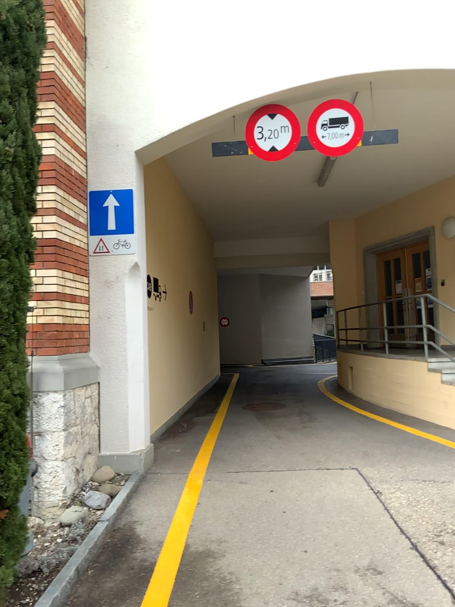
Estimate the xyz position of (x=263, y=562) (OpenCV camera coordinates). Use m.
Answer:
(0.24, 1.71, 3.25)

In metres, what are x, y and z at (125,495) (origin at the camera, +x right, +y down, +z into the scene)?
(-0.89, 1.75, 4.43)

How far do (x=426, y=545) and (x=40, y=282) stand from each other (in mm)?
3675

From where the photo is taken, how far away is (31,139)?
2.76 meters

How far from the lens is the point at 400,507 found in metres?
4.00

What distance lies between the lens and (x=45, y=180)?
14.8ft

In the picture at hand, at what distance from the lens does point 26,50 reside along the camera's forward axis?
2742 millimetres

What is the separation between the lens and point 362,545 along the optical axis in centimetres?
341

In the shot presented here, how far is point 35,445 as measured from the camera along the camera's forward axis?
13.9 feet

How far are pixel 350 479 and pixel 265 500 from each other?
36.1 inches

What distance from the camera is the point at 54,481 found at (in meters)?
4.32

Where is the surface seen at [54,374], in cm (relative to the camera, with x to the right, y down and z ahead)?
(-149, 67, 436)

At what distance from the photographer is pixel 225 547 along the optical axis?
3.46 meters

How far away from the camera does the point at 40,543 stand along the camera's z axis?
3479 mm

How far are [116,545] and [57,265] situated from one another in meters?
2.42
